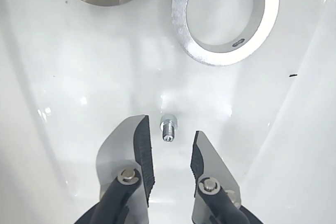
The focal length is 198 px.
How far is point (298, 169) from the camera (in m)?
0.176
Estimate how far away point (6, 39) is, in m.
0.112
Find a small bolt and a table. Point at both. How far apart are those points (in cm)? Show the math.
Small bolt: pixel (167, 126), depth ≈ 13.7 cm
Table: pixel (35, 81), depth ≈ 12.8 cm
Gap in the image plane ≈ 9.3 cm
Depth gap = 13.7 - 12.8 = 0.9 cm
Straight-line distance = √(gap in the image plane² + depth gap²) = √(9.3² + 0.9²) = 9.3 cm
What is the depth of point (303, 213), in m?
0.226
